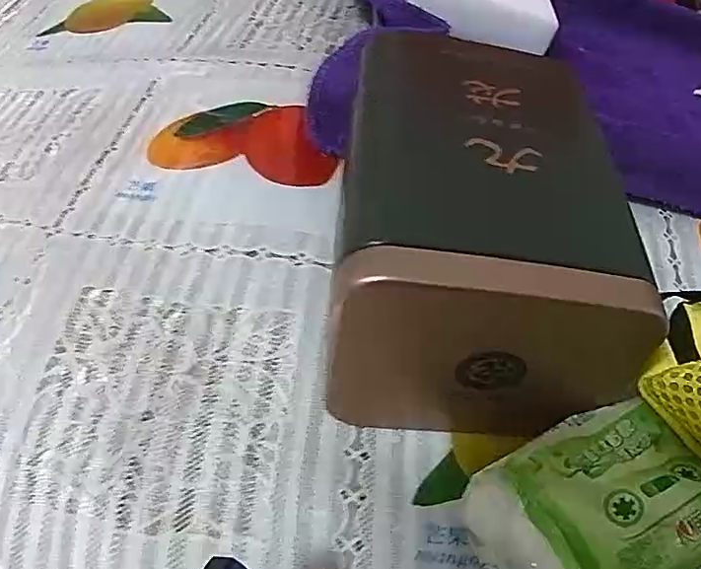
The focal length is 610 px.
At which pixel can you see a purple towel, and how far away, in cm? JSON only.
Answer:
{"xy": [666, 135], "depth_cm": 22.9}

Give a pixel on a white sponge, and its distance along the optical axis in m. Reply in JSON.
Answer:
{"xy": [487, 1], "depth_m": 0.299}

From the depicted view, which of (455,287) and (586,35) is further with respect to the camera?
(586,35)

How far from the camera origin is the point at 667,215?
0.821 feet

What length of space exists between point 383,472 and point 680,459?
8.1 cm

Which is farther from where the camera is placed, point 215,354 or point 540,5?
point 540,5

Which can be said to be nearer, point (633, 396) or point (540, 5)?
point (633, 396)

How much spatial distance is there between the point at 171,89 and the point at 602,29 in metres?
0.287

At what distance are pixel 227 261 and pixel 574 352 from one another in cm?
11.9

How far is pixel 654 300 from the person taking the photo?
131 millimetres

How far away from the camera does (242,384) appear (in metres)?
0.175

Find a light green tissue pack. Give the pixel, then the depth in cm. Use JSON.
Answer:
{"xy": [601, 516], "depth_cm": 12.5}

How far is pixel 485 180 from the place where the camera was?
0.486 feet

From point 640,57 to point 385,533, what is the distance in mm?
358

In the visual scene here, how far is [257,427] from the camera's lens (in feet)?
0.546

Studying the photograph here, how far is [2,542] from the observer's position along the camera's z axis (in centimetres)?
13.7

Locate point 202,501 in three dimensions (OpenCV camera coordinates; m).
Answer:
(-0.041, 0.055, 0.151)

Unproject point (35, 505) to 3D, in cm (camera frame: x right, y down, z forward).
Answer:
(-9.0, 5.5, 14.5)

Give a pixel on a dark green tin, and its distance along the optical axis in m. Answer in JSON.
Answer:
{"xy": [487, 231], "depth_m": 0.136}

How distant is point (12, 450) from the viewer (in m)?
0.155

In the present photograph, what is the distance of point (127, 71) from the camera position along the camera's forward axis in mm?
285
